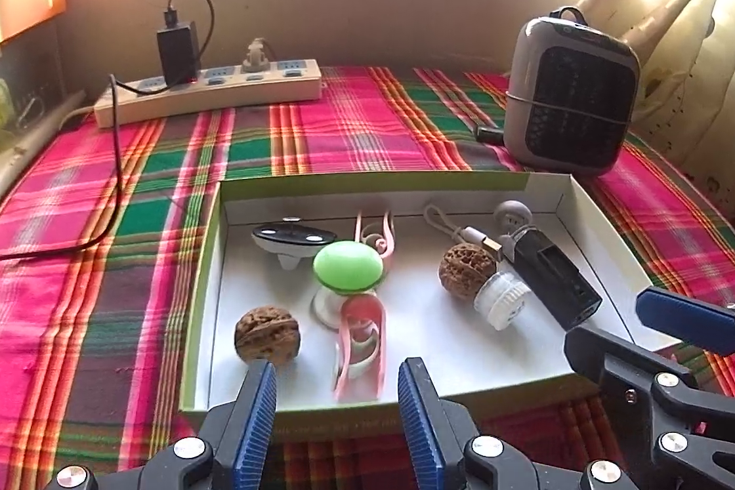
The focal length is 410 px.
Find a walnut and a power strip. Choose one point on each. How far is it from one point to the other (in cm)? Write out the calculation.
Walnut: pixel (268, 331), depth ≈ 17.0 cm
Power strip: pixel (289, 79), depth ≈ 38.6 cm
Offset across the image ≈ 22.2 cm
Depth offset = 38.6 - 17.0 = 21.6 cm
Total distance = sqrt(offset across the image^2 + depth offset^2) = sqrt(22.2^2 + 21.6^2) = 31.0 cm
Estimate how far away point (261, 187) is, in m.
0.24
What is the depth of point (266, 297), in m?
0.21
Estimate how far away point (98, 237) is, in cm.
24.0
